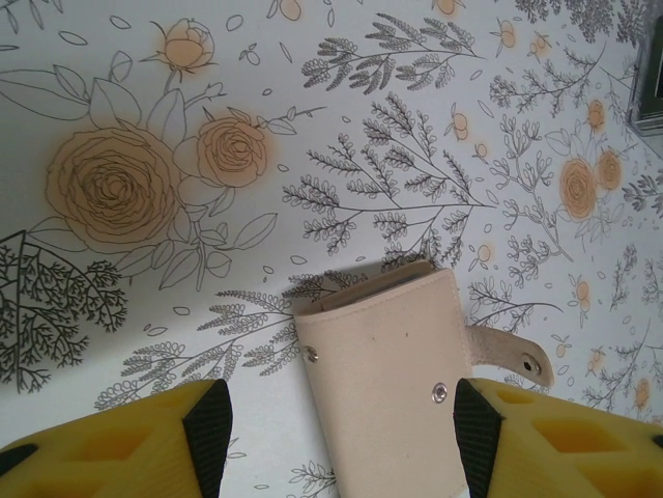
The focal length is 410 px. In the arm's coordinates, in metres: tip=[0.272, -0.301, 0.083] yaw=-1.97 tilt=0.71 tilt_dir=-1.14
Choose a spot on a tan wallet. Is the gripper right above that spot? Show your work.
Tan wallet: at (387, 342)
Spot straight below the gripper: (251, 350)
Offset right in the image ≈ 0.050 m
Offset up in the image ≈ 0.000 m
Image right, in the arm's axes = (cos(yaw), sin(yaw)) = (cos(-1.97), sin(-1.97)) = (-0.389, -0.921)
Image up, in the arm's axes = (-sin(yaw), cos(yaw)) = (0.921, -0.389)
Move = offset right × image right + offset up × image up = 0.050 × (-0.389, -0.921) + 0.000 × (0.921, -0.389) = (-0.019, -0.046) m
Target = tip + move = (0.272, -0.301) + (-0.019, -0.046) = (0.253, -0.347) m
Distance to move = √((-0.019)² + (-0.046)²) = 0.050 m
Lined up (within 0.02 m)? 0.050 ≥ 0.02, so no
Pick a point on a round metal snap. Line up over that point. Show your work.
Round metal snap: at (440, 389)
Spot straight below the gripper: (251, 350)
Offset right in the image ≈ 0.080 m
Offset up in the image ≈ -0.024 m
Image right, in the arm's axes = (cos(yaw), sin(yaw)) = (cos(-1.97), sin(-1.97)) = (-0.389, -0.921)
Image up, in the arm's axes = (-sin(yaw), cos(yaw)) = (0.921, -0.389)
Move = offset right × image right + offset up × image up = 0.080 × (-0.389, -0.921) + (-0.024) × (0.921, -0.389) = (-0.053, -0.064) m
Target = tip + move = (0.272, -0.301) + (-0.053, -0.064) = (0.219, -0.365) m
Distance to move = √((-0.053)² + (-0.064)²) = 0.083 m
Lined up before moving (within 0.02 m)? 0.083 ≥ 0.02, so no
